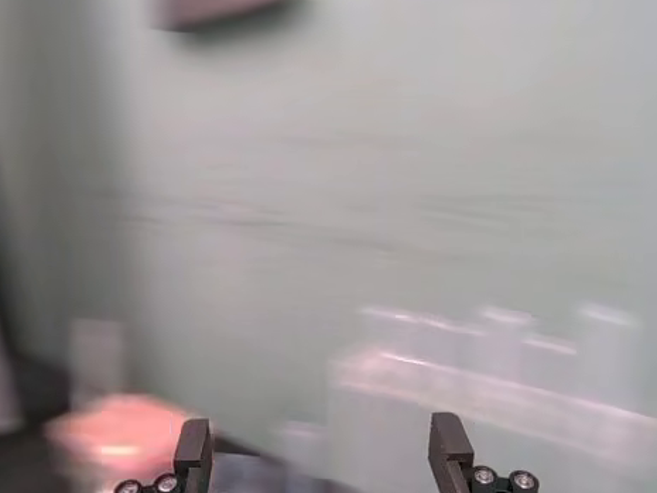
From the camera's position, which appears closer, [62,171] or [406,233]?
[406,233]

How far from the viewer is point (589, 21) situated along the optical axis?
0.55 m

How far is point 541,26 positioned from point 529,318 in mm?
315

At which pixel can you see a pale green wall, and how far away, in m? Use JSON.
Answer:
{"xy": [438, 103], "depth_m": 0.656}

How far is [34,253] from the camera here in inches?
52.26

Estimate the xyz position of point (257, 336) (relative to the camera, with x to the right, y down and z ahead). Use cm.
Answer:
(-11.8, 15.0, 92.2)

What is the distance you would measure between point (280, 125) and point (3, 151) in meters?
0.90

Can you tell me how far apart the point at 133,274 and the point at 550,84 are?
2.737 feet

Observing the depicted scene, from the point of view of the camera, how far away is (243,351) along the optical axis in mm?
948

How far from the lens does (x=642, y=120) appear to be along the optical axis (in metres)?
0.55

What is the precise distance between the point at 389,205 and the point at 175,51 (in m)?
0.45

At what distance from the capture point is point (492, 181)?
0.64 metres

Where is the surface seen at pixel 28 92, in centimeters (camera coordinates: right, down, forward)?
(-66.8, -34.4, 118.5)

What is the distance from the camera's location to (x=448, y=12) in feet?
2.06

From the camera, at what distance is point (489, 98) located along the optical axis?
2.040ft

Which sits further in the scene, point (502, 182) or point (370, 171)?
point (370, 171)

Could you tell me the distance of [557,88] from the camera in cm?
58.1
